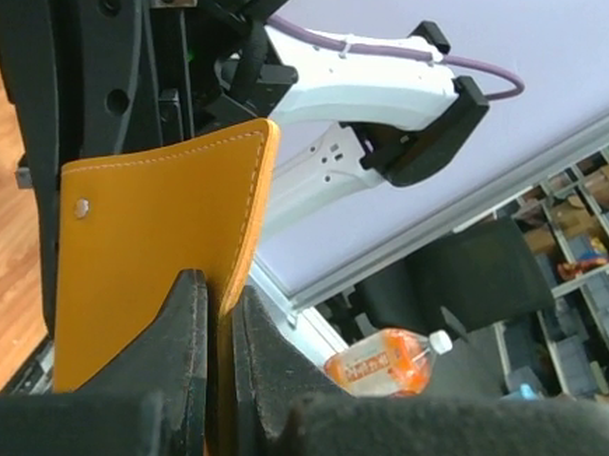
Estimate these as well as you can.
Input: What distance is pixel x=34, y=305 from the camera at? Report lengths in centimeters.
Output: about 58.9 centimeters
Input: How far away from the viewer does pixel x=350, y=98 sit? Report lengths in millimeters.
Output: about 429 millimeters
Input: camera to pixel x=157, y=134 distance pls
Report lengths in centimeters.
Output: about 22.4 centimeters
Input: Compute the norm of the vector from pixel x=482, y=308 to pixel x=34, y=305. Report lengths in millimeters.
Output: about 2290 millimeters
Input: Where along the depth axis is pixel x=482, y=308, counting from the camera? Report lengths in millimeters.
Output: about 2633 millimeters
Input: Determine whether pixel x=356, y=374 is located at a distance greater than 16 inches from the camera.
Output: yes
